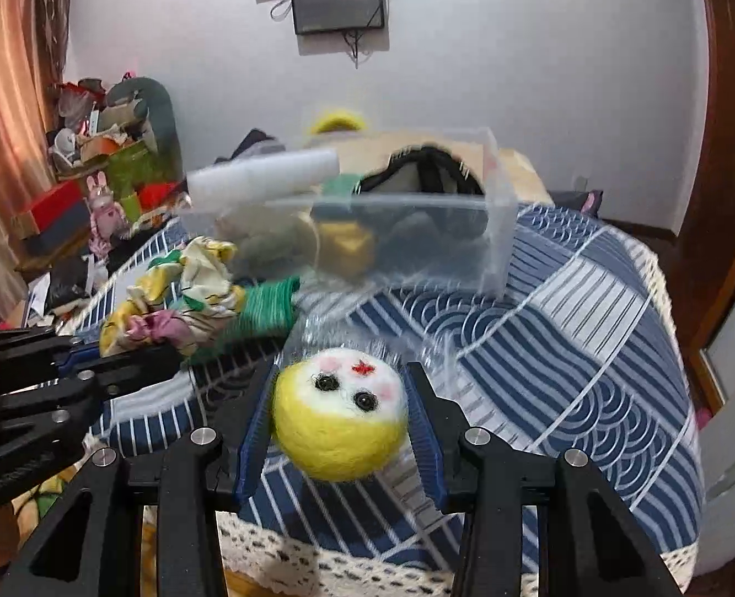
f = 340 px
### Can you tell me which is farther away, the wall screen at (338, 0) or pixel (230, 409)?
The wall screen at (338, 0)

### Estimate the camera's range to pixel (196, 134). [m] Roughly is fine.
1.51 meters

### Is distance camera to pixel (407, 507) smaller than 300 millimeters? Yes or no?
Yes

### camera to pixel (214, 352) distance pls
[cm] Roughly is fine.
21 centimeters

